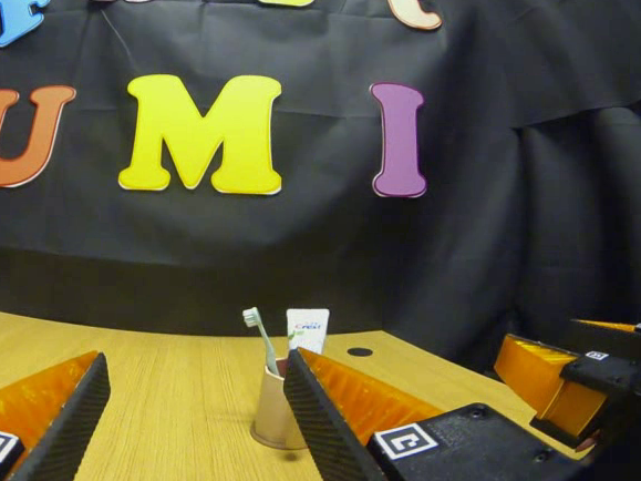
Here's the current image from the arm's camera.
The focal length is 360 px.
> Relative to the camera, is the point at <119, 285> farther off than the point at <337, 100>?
nope
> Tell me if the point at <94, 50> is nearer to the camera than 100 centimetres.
yep
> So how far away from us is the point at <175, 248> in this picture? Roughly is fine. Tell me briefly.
It's roughly 55 centimetres from the lens.
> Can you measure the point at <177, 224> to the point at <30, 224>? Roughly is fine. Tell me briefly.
They're about 28 centimetres apart.
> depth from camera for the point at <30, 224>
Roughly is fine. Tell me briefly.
The camera is 46 centimetres from the point at <30, 224>.
